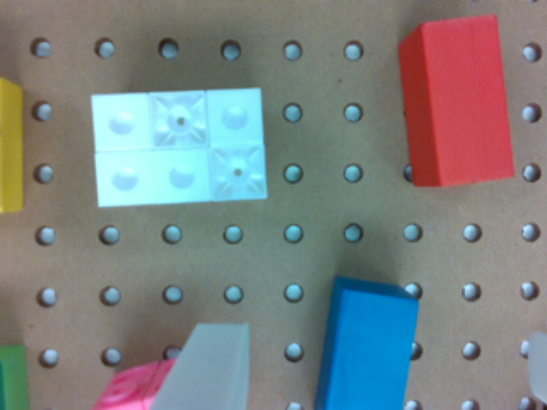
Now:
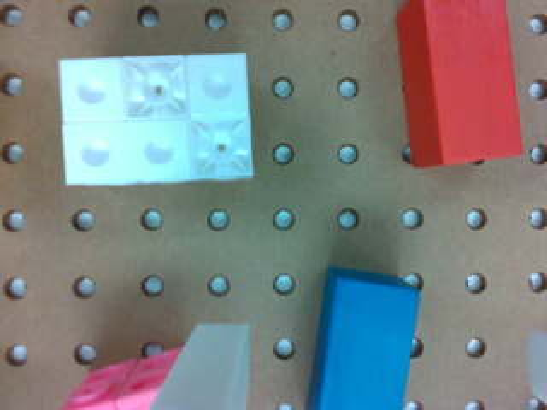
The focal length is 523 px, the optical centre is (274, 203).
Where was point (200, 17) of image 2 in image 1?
[217, 49]
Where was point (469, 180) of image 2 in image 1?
[465, 196]
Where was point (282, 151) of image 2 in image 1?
[292, 170]
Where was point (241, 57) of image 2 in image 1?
[257, 91]
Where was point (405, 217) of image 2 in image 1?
[406, 231]
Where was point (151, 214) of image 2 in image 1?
[171, 229]
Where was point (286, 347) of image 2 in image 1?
[295, 350]
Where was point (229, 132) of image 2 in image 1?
[245, 158]
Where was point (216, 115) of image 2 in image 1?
[233, 143]
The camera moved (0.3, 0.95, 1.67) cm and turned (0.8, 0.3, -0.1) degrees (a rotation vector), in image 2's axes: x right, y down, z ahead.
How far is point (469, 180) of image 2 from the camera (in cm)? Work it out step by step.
In image 1: (465, 196)
Lens distortion: small
Without the rotation = (465, 196) rotated by (-0.8, -0.3, 0.1) degrees = (462, 204)
Parallax in y = 204 − 180 = 24 px
Pixels from centre = 204 − 203 = 1 px
Depth = (focal length × move down − pixels from centre × move ahead) ÷ parallax = (523 × 0.95 − 1 × 1.67) ÷ 24 = (496.85 − 1.67) ÷ 24 = 495.18 ÷ 24 = 20.6 cm
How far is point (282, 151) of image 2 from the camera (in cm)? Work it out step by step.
In image 1: (292, 170)
Lens distortion: small
Without the rotation = (292, 170) rotated by (-0.8, -0.3, 0.1) degrees = (289, 177)
Parallax in y = 177 − 151 = 26 px
Pixels from centre = 177 − 203 = -26 px
Depth = (focal length × move down − pixels from centre × move ahead) ÷ parallax = (523 × 0.95 − (-26) × 1.67) ÷ 26 = (496.85 − (-43.42)) ÷ 26 = 540.27 ÷ 26 = 20.8 cm
